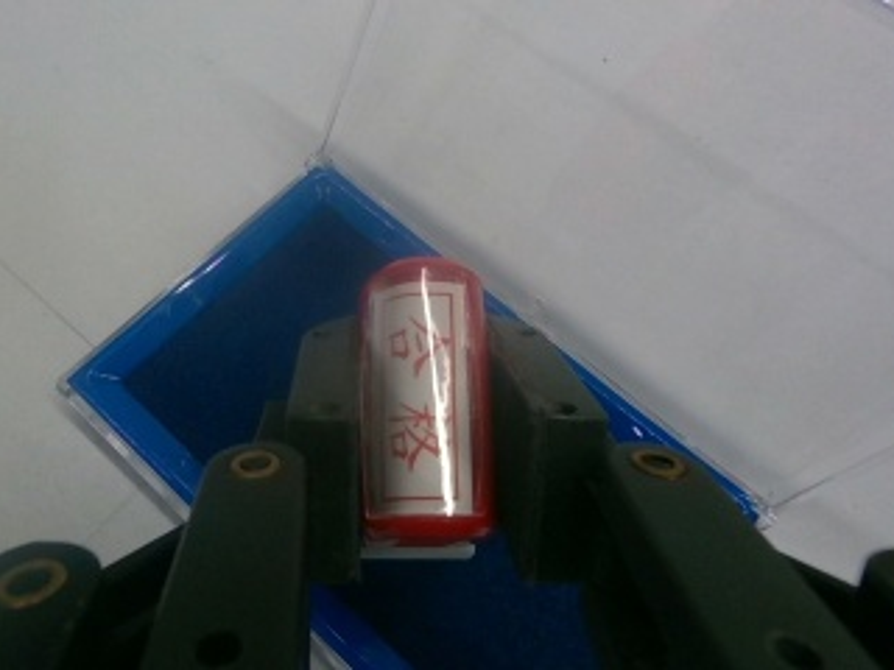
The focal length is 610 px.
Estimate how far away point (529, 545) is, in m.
0.08
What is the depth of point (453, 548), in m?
0.09
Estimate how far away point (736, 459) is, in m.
0.15
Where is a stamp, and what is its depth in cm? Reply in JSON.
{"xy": [428, 406], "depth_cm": 9.0}
